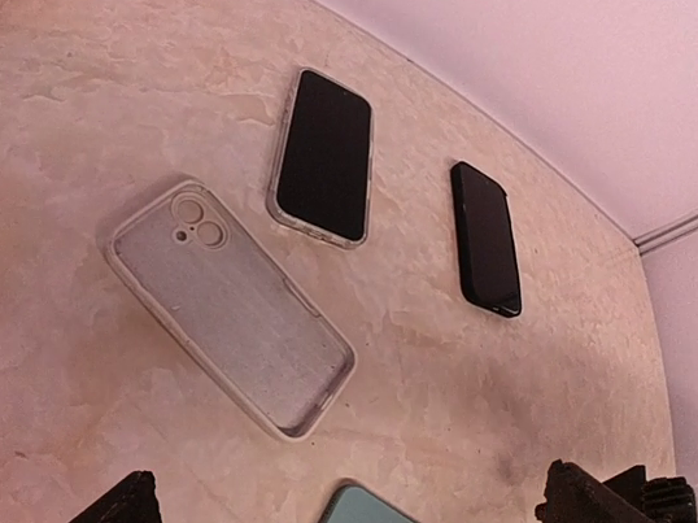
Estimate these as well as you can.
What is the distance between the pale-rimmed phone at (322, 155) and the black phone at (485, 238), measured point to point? 176 mm
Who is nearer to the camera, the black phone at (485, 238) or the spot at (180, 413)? The spot at (180, 413)
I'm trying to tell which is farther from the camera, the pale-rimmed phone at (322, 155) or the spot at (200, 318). The pale-rimmed phone at (322, 155)
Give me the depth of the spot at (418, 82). 478 mm
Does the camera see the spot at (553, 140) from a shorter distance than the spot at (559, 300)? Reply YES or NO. NO
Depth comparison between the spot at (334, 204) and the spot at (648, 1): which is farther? The spot at (648, 1)
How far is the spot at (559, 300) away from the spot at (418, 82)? 291 mm
